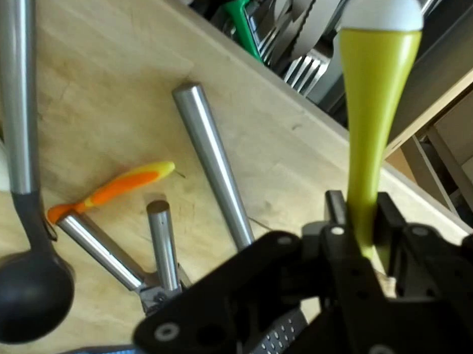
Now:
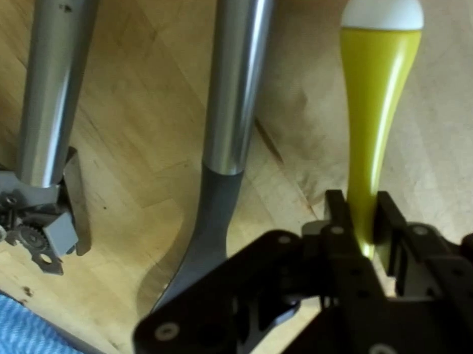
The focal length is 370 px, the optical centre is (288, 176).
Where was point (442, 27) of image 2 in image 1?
[306, 159]
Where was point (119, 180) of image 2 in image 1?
[201, 268]
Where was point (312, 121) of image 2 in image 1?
[275, 210]
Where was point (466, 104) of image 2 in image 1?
[336, 179]
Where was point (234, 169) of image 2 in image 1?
hidden
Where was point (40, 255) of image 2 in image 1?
hidden
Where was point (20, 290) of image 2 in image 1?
hidden
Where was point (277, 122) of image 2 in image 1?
[259, 217]
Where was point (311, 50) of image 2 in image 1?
[258, 186]
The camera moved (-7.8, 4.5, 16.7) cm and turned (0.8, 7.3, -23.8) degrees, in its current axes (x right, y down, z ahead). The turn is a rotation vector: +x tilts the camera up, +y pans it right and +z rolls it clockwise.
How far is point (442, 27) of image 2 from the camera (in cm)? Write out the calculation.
Same point in image 1: (306, 159)
Lens distortion: small
Corrected for the turn = (306, 159) rotated by (-0.8, -7.3, 23.8) degrees = (264, 163)
Disparity in x = 264 − 442 = -178 px
Pixels from centre = 264 − 288 = -24 px
Depth = (focal length × move right − pixels from centre × move ahead) / disparity = (370 × (-7.8) − (-24) × 16.7) / (-178) = (-2886 − (-400.8)) / (-178) = -2485.2 / (-178) = 14.0 cm
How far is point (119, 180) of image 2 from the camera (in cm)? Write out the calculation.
Same point in image 1: (201, 268)
Lens distortion: small
Corrected for the turn = (201, 268) rotated by (-0.8, -7.3, 23.8) degrees = (118, 223)
Disparity in y = 223 − 180 = 43 px
Pixels from centre = 223 − 176 = 47 px
Depth = (focal length × move down − pixels from centre × move ahead) / disparity = (370 × 4.5 − 47 × 16.7) / 43 = (1665 − 784.9) / 43 = 880.1 / 43 = 20.5 cm
